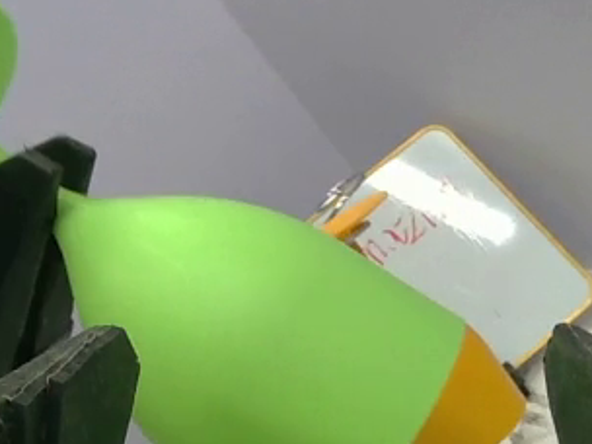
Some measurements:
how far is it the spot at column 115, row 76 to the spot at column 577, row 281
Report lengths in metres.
0.590m.
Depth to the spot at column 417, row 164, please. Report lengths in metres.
0.885m.
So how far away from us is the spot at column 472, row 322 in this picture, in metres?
0.816m.
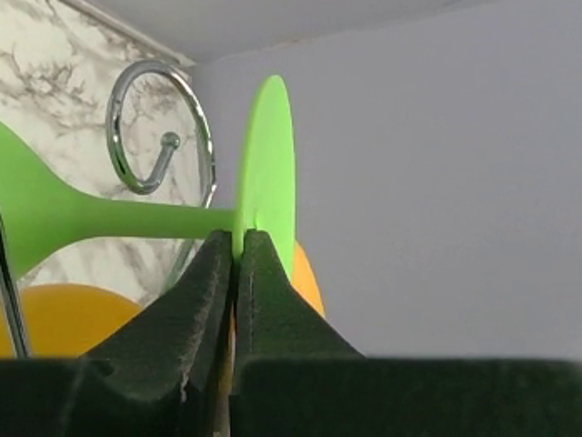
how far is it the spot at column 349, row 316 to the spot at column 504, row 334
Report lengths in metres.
0.212m.
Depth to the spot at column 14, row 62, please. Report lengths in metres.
0.621m.
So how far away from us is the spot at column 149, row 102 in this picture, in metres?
0.873m.
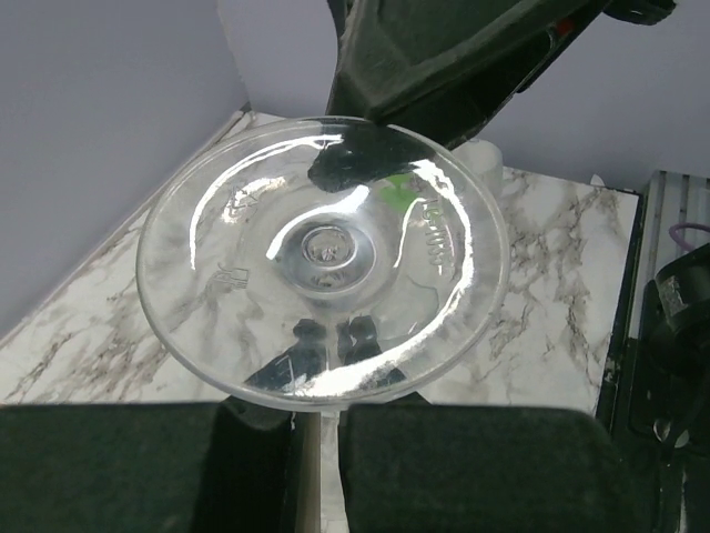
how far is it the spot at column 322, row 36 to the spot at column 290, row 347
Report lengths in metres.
0.752m.
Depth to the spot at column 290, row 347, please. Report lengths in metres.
0.084m.
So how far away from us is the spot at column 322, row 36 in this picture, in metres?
0.716m.
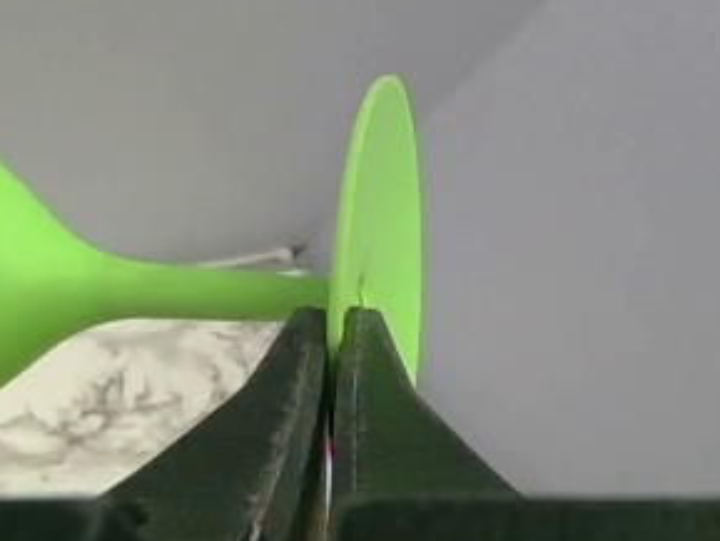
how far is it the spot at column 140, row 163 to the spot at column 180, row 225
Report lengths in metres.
0.146m.
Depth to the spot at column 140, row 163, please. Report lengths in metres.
0.753m.
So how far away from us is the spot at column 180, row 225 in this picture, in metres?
0.894m.
